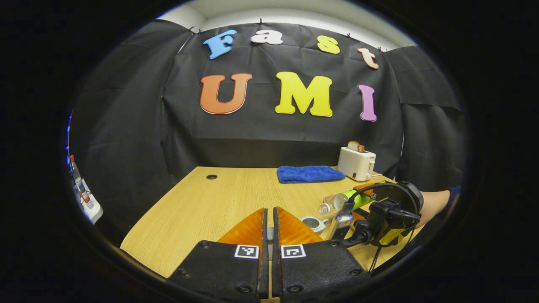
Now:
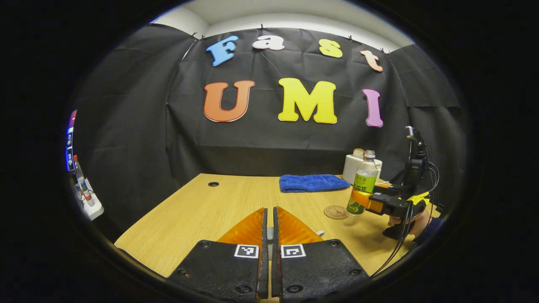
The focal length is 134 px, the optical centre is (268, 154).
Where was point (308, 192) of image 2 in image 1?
[305, 182]
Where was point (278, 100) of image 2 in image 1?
[276, 93]
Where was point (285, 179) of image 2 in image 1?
[282, 170]
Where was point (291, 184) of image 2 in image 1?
[289, 175]
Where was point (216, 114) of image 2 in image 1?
[213, 106]
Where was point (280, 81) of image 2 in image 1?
[278, 75]
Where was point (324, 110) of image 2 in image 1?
[320, 104]
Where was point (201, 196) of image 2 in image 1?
[200, 190]
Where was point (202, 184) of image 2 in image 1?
[200, 177]
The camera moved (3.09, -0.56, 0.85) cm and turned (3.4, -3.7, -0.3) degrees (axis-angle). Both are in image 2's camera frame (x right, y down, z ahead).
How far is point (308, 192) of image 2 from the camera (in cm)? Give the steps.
In image 1: (305, 182)
Lens distortion: too large to triangulate
Depth by eye ≈ 53.9 cm
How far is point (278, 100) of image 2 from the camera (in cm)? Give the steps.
In image 1: (276, 93)
Lens distortion: too large to triangulate
Depth by eye ≈ 68.6 cm
